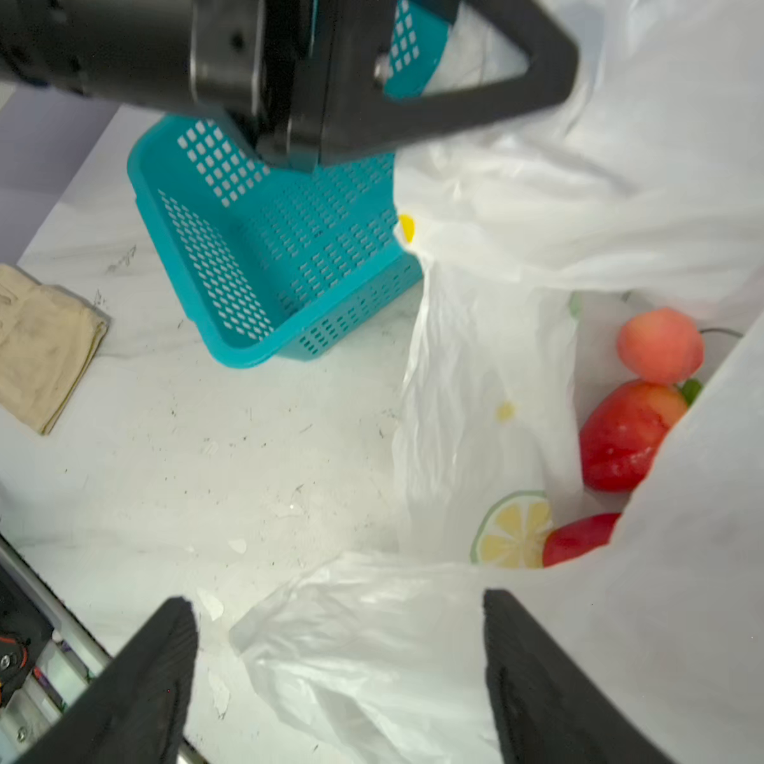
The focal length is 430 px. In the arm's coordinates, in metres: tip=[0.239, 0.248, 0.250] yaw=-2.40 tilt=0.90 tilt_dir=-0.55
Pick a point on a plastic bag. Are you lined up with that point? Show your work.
Plastic bag: at (699, 170)
Where the gripper would land if lowered vertically: (439, 574)
Offset right in the image ≈ 0.099 m
Offset up in the image ≈ 0.098 m
Image right, in the arm's axes = (cos(yaw), sin(yaw)) = (cos(-2.40), sin(-2.40)) = (-0.737, -0.675)
Image up, in the arm's axes = (-sin(yaw), cos(yaw)) = (0.675, -0.737)
Move = offset right · image right + offset up · image up = 0.099 · (-0.737, -0.675) + 0.098 · (0.675, -0.737) = (-0.007, -0.139) m
New position = tip + move = (0.239, 0.248) + (-0.007, -0.139) = (0.232, 0.109) m
Distance to move = √((-0.007)² + (-0.139)²) = 0.139 m
Lined up (within 0.02 m)? 0.139 ≥ 0.02, so no
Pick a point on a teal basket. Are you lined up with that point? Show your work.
Teal basket: at (283, 256)
Where the gripper would land if lowered vertically: (439, 574)
Offset right in the image ≈ -0.124 m
Offset up in the image ≈ 0.273 m
Image right, in the arm's axes = (cos(yaw), sin(yaw)) = (cos(-2.40), sin(-2.40)) = (-0.737, -0.675)
Image up, in the arm's axes = (-sin(yaw), cos(yaw)) = (0.675, -0.737)
Move = offset right · image right + offset up · image up = -0.124 · (-0.737, -0.675) + 0.273 · (0.675, -0.737) = (0.276, -0.118) m
New position = tip + move = (0.239, 0.248) + (0.276, -0.118) = (0.515, 0.130) m
Distance to move = √(0.276² + (-0.118)²) = 0.300 m
Lined up (within 0.02 m)? 0.300 ≥ 0.02, so no
